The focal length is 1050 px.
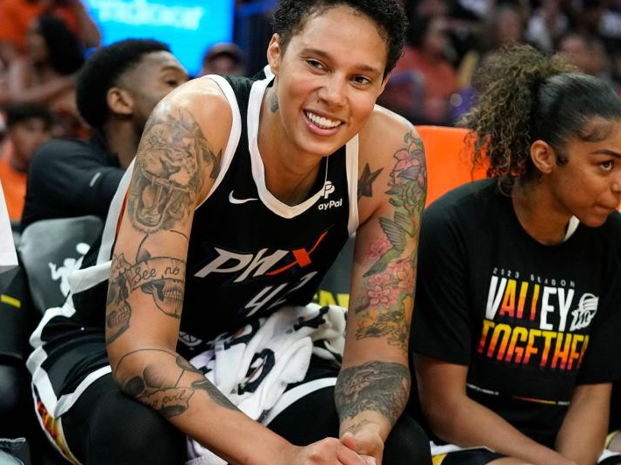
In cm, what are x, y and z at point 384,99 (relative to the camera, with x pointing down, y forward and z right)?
(-90, 707, 50)

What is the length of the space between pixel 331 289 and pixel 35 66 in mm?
3302

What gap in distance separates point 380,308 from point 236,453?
0.53m

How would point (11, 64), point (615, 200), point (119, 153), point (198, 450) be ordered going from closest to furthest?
1. point (198, 450)
2. point (615, 200)
3. point (119, 153)
4. point (11, 64)

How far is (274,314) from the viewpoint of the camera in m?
2.62

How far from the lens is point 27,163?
5.15m

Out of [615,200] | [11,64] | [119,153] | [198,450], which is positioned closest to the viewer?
[198,450]

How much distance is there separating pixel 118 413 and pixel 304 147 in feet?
2.29

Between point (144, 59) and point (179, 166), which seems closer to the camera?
point (179, 166)

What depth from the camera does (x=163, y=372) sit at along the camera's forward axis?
215 centimetres

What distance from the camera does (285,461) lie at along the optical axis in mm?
2095

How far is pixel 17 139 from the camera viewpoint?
5.11m

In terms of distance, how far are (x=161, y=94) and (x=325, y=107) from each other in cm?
150

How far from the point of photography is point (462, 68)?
27.1ft

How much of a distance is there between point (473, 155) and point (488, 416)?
0.75 metres

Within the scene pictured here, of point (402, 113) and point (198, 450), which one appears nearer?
point (198, 450)

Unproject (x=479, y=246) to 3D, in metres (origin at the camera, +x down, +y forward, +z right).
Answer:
(0.04, 2.77, 0.45)

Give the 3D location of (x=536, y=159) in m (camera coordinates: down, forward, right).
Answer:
(-0.19, 2.81, 0.60)

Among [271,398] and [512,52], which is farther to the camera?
[512,52]

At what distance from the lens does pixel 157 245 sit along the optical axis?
2.26m

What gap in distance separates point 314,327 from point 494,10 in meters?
6.33

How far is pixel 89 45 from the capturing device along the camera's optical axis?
22.0 feet

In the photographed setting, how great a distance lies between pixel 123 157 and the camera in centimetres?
368
